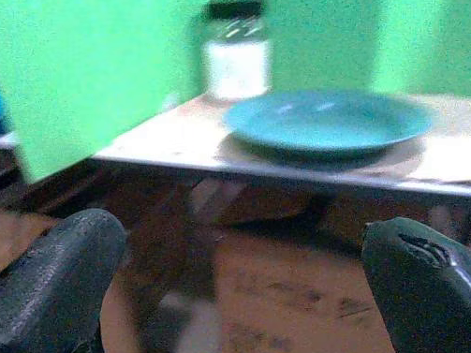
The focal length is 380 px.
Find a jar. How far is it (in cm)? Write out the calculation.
Location: (237, 44)
Endpoints: (203, 51), (269, 49)
Span in pixels = √((269 − 203)² + (51 − 49)²) = 66 px
Physical span ≈ 10.5 cm
Depth = focal length × physical span / span in pixels = 380 × 10.5 / 66 = 60.5 cm
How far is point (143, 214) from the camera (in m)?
0.95
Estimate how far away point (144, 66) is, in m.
0.54
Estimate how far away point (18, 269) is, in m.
0.07
